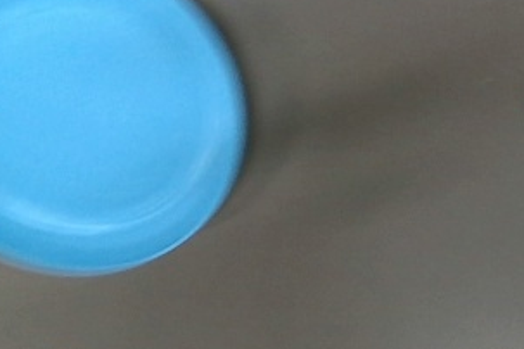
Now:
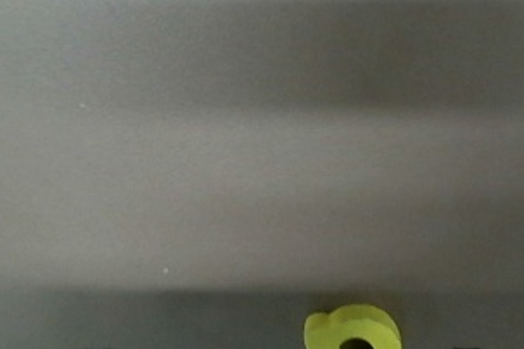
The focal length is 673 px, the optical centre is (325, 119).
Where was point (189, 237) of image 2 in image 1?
out of view
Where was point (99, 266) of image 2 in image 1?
[455, 9]
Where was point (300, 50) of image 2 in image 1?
out of view
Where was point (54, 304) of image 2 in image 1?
[438, 37]
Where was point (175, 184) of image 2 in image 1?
out of view
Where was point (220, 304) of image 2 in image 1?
[514, 7]
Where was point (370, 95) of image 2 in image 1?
out of view
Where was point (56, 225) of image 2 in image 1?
out of view
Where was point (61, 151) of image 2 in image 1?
out of view
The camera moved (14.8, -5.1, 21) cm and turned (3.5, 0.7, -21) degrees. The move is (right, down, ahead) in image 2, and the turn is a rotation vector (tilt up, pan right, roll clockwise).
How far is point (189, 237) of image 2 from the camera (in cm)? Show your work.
Same point in image 1: out of view, so can't triangulate
Estimated depth ≈ 18.2 cm
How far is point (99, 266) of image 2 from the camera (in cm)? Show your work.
Same point in image 1: (455, 9)
Lens distortion: small
Without the rotation = (455, 9) rotated by (-3.5, -0.7, 21) degrees = (469, 102)
Shift in x = 469 - 99 = 370 px
Pixels from centre = 469 - 325 = 144 px
Depth = (focal length * move right - pixels from centre * move ahead) / shift = (673 * 14.8 - 144 * 21) / 370 = (9960.4 - 3024) / 370 = 6936.4 / 370 = 18.7 cm
